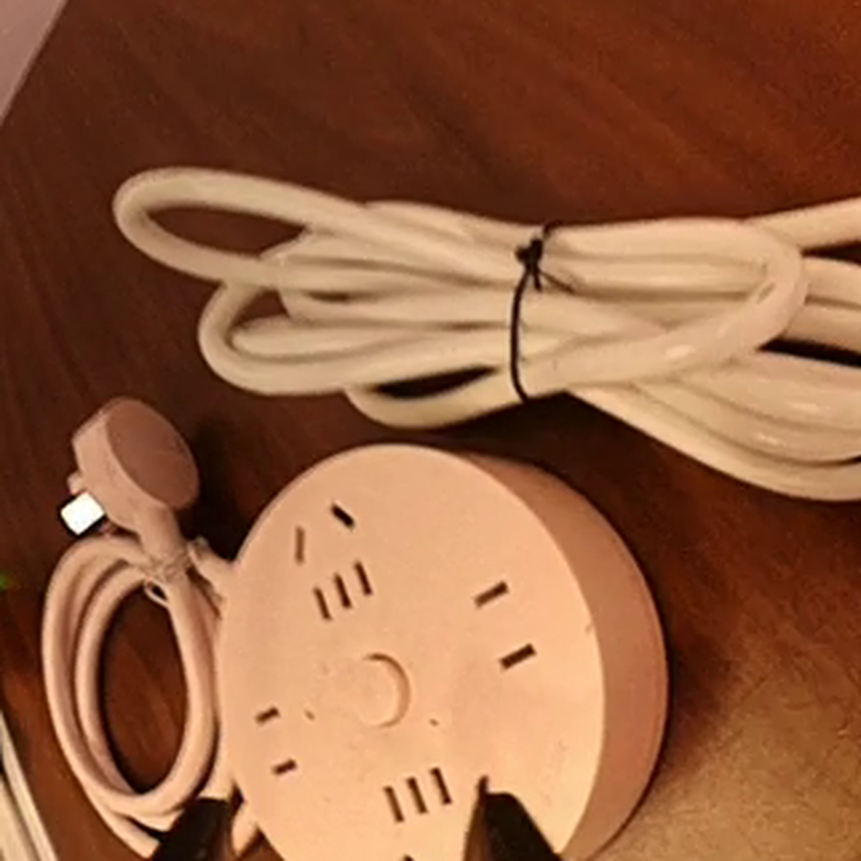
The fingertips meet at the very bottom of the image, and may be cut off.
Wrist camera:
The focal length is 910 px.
range to the white plug located at x=137, y=474 from gripper tips: 6.3 inches.
